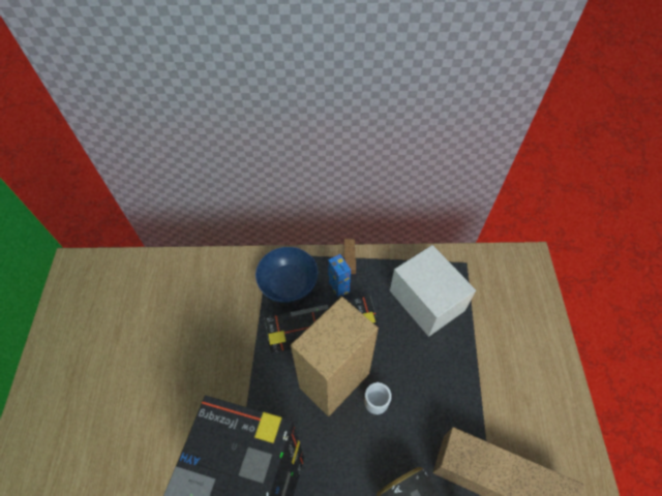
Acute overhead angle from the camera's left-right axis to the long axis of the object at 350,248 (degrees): 90
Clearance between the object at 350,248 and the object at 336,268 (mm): 12
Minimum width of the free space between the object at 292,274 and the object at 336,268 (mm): 19
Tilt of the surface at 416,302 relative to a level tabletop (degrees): 89
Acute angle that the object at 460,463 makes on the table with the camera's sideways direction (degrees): 24
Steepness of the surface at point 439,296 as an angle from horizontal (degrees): 0
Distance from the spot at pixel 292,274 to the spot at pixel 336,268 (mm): 117
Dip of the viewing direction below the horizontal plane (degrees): 58
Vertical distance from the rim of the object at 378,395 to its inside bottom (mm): 32
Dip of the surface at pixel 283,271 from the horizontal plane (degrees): 1
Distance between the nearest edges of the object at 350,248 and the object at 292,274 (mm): 49
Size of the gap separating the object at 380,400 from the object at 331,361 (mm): 19
